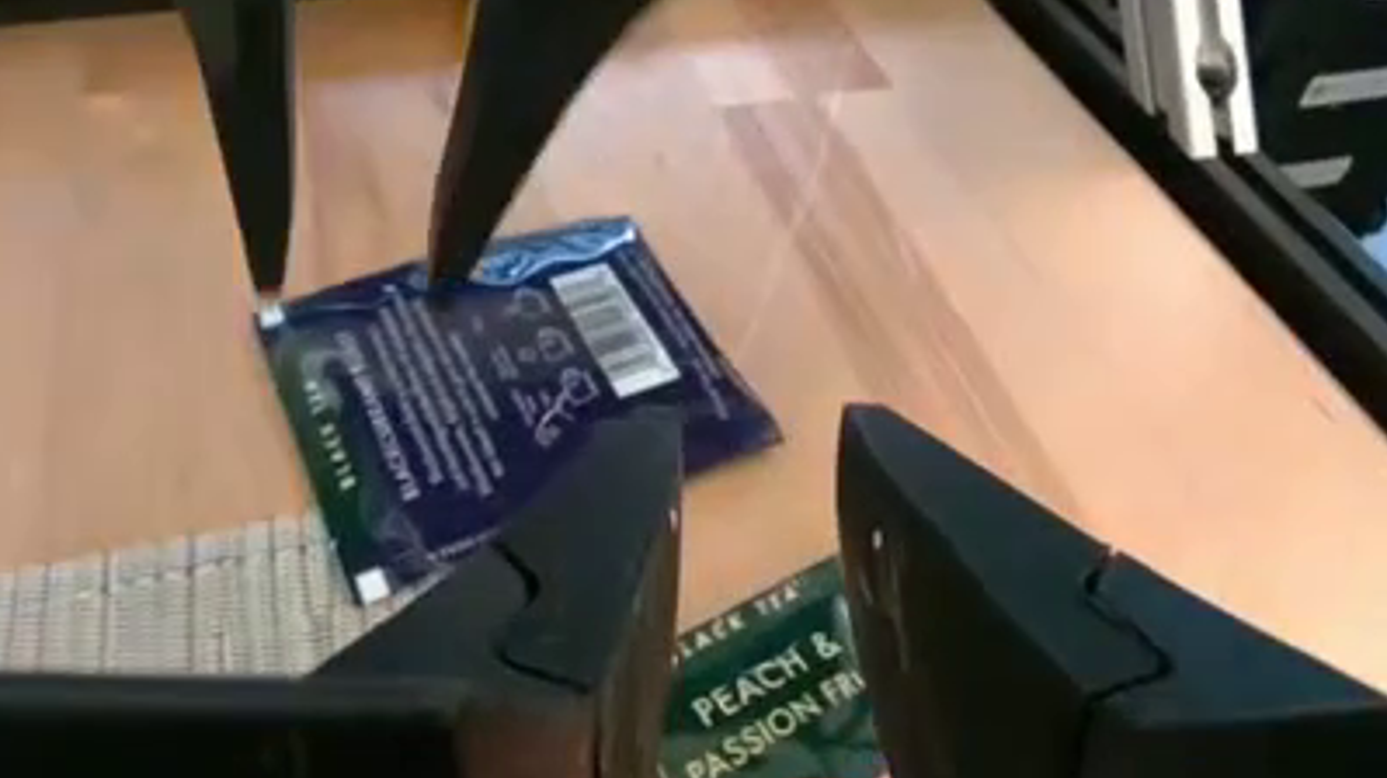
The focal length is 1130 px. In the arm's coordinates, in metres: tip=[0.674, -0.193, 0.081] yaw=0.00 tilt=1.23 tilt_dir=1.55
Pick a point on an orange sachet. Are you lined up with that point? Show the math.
Orange sachet: at (780, 731)
Going straight down, the gripper lands at: (671, 768)
Gap right in the picture ≈ 0.015 m
Gap up in the picture ≈ 0.006 m
Picture right, in the arm's axes = (cos(yaw), sin(yaw)) = (cos(0.00), sin(0.00)) = (1.000, 0.000)
Picture up, in the arm's axes = (-sin(yaw), cos(yaw)) = (0.000, 1.000)
Move = gap right × picture right + gap up × picture up = 0.015 × (1.000, 0.000) + 0.006 × (0.000, 1.000) = (0.015, 0.006) m
New position = tip + move = (0.674, -0.193) + (0.015, 0.006) = (0.689, -0.187) m
Distance to move = √(0.015² + 0.006²) = 0.016 m
Lined up (within 0.02 m)? 0.016 < 0.02, so yes
